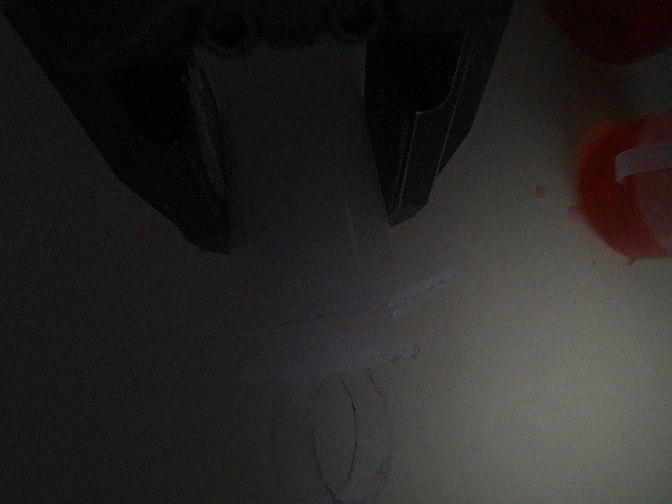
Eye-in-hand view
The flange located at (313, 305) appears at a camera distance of 7.2 cm.
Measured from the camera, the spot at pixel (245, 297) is 7.6 cm away.
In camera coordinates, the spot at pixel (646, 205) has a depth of 16.0 cm.
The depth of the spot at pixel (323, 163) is 7.6 cm.
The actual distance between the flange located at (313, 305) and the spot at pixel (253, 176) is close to 2.7 cm.
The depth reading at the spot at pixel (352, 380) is 7.7 cm.
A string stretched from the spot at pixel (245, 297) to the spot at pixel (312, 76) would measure 4.4 cm.
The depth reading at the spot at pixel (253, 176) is 7.7 cm.
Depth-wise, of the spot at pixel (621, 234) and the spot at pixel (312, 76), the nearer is the spot at pixel (312, 76).
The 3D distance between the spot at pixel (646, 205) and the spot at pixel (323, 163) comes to 14.8 cm.
